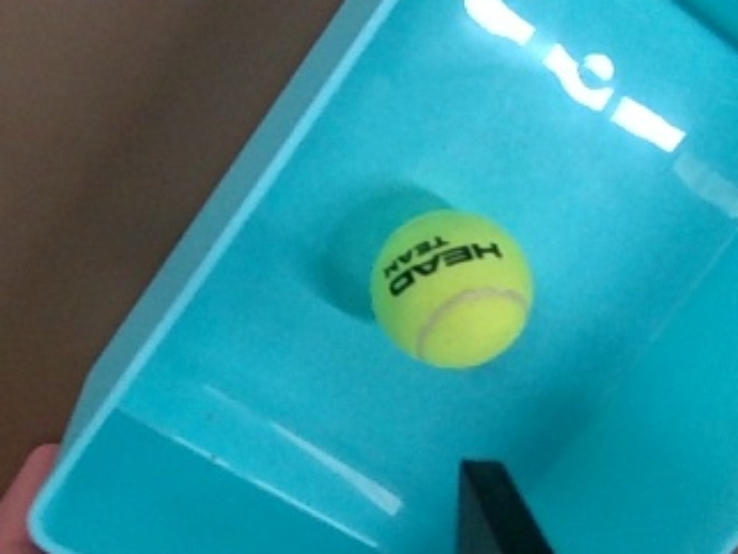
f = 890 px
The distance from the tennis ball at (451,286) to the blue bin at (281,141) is 10.0 centimetres.
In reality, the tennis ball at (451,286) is 6.3 centimetres wide.
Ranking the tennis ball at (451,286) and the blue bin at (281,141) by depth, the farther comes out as the tennis ball.
